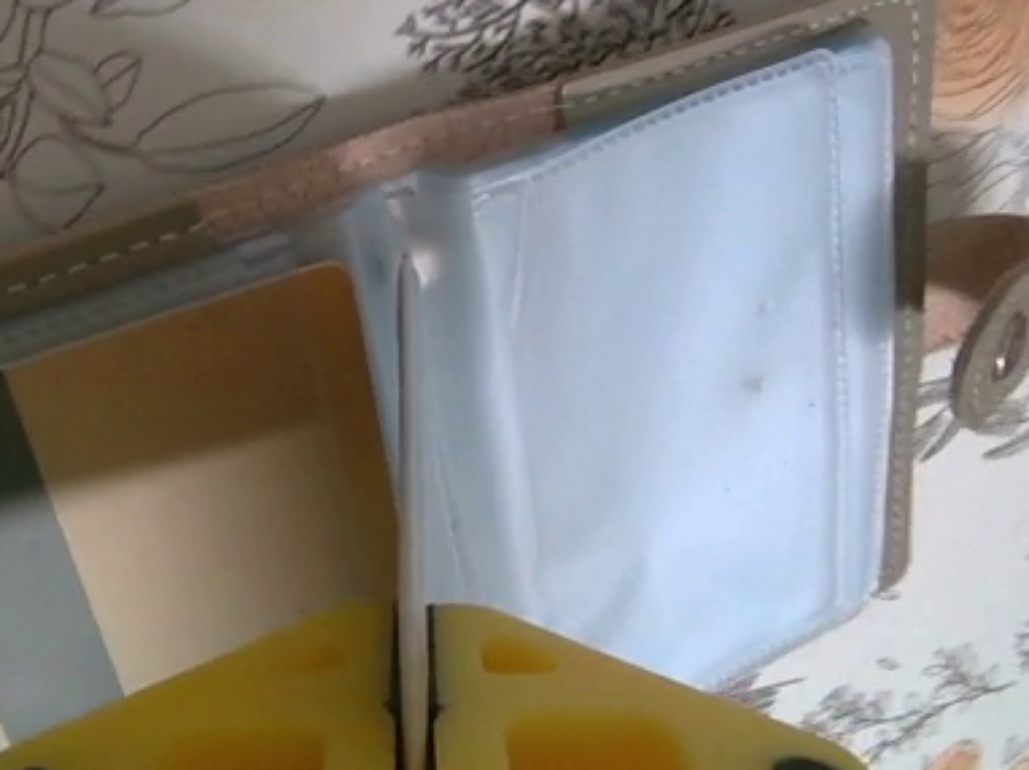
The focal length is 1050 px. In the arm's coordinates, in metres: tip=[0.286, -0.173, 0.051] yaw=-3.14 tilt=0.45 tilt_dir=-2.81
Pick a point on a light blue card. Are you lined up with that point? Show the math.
Light blue card: at (682, 389)
Going straight down, the gripper lands at: (300, 494)
Offset right in the image ~ 0.051 m
Offset up in the image ~ 0.004 m
Image right, in the arm's axes = (cos(yaw), sin(yaw)) = (cos(-3.14), sin(-3.14)) = (-1.000, -0.002)
Image up, in the arm's axes = (-sin(yaw), cos(yaw)) = (0.002, -1.000)
Move = offset right * image right + offset up * image up = 0.051 * (-1.000, -0.002) + 0.004 * (0.002, -1.000) = (-0.051, -0.004) m
Target = tip + move = (0.286, -0.173) + (-0.051, -0.004) = (0.235, -0.177) m
Length of the move = sqrt((-0.051)**2 + (-0.004)**2) = 0.051 m
Lined up (within 0.02 m)? 0.051 >= 0.02, so no
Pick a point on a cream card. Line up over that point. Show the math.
Cream card: at (184, 469)
Going straight down, the gripper lands at: (300, 494)
Offset right in the image ~ -0.012 m
Offset up in the image ~ 0.005 m
Image right, in the arm's axes = (cos(yaw), sin(yaw)) = (cos(-3.14), sin(-3.14)) = (-1.000, -0.002)
Image up, in the arm's axes = (-sin(yaw), cos(yaw)) = (0.002, -1.000)
Move = offset right * image right + offset up * image up = -0.012 * (-1.000, -0.002) + 0.005 * (0.002, -1.000) = (0.012, -0.005) m
Target = tip + move = (0.286, -0.173) + (0.012, -0.005) = (0.298, -0.178) m
Length of the move = sqrt(0.012**2 + (-0.005)**2) = 0.013 m
Lined up before the move (within 0.02 m)? 0.013 < 0.02, so yes
